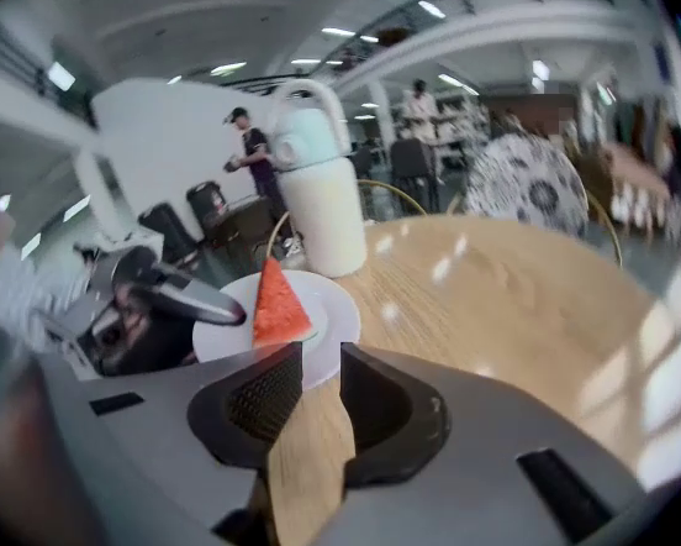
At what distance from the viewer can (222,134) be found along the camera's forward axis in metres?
2.46

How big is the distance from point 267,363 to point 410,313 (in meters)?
0.13

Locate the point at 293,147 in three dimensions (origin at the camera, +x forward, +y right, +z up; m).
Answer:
(0.133, -0.038, 0.105)

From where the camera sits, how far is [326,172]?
0.499 feet

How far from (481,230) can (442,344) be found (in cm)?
20.9

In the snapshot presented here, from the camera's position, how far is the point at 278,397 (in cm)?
8.4

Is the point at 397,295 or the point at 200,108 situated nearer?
the point at 397,295

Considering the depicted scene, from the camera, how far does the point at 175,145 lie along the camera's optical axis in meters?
1.90

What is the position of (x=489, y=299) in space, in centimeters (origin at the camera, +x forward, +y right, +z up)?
(15.5, 14.1, -2.7)

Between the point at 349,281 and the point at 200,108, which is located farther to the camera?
the point at 200,108

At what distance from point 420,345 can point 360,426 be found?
0.252ft

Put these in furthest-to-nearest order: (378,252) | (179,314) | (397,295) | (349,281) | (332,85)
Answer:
1. (332,85)
2. (378,252)
3. (349,281)
4. (397,295)
5. (179,314)

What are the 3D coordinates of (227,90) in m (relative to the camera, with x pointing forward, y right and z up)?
(2.265, -2.145, 3.558)

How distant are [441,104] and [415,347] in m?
4.69

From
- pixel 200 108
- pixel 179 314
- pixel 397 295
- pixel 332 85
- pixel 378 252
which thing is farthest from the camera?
pixel 332 85

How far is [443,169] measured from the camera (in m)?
3.38

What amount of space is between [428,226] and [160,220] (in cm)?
311.8

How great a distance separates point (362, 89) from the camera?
3.46 metres

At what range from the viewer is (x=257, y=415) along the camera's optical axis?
2.66 inches

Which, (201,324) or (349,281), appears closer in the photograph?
(201,324)

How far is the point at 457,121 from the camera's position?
2722mm

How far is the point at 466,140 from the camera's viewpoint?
9.234 ft

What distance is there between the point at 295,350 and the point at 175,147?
3.74 m
